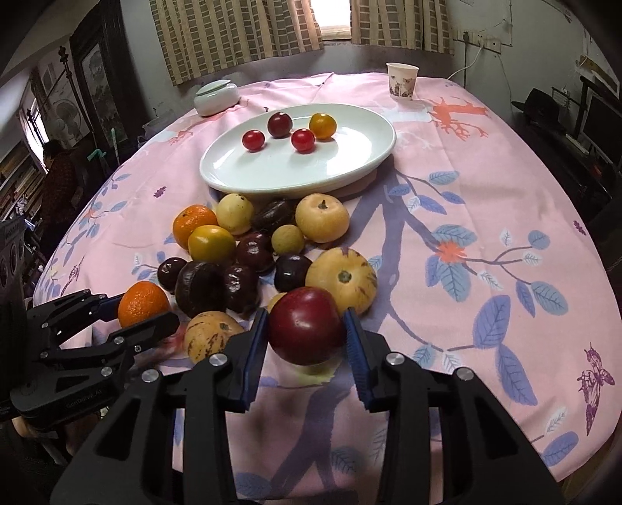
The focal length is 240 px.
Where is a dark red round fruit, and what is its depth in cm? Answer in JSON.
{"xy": [307, 328], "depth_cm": 10.3}
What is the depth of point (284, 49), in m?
0.83
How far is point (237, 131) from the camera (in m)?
0.34
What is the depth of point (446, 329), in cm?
13.5
